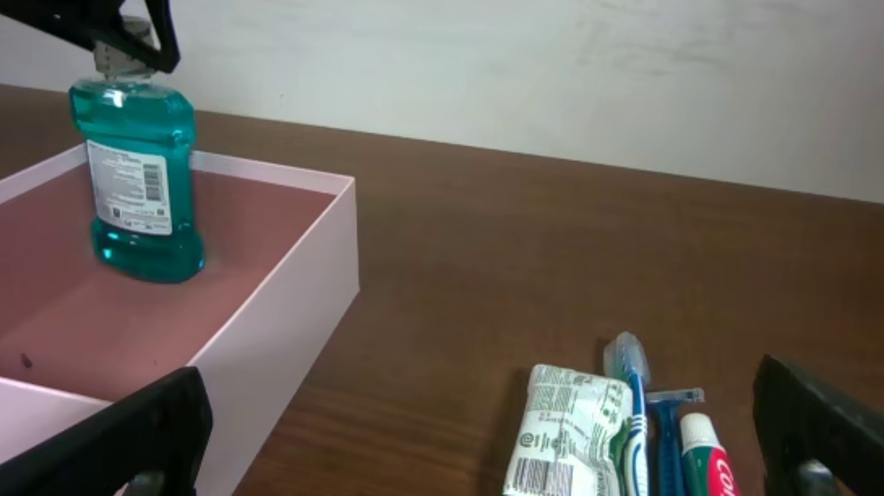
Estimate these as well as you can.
Question: wrist cam: the white-green packet at (571, 438) above or below the jaws' center line, how far
A. 132 mm up
B. 132 mm down
Answer: B. 132 mm down

Question: Before grasping the toothpaste tube at (704, 461), what lateral and vertical alignment move is needed?
A. 119 mm to the right, 150 mm up
B. 119 mm to the left, 150 mm up
C. 119 mm to the right, 150 mm down
D. 119 mm to the left, 150 mm down
Answer: C. 119 mm to the right, 150 mm down

Question: How far does the TCP still need to travel forward to reach the level of the blue bottle at (132, 114)?
A. 232 mm
B. 133 mm
Answer: A. 232 mm

Question: which way to nudge the arm for the white-green packet at (571, 438), left or right
A. left
B. right
Answer: B. right

Question: Does the end effector need a leftward or rightward shift to align with the blue bottle at (132, 114)?
A. right
B. left
Answer: B. left

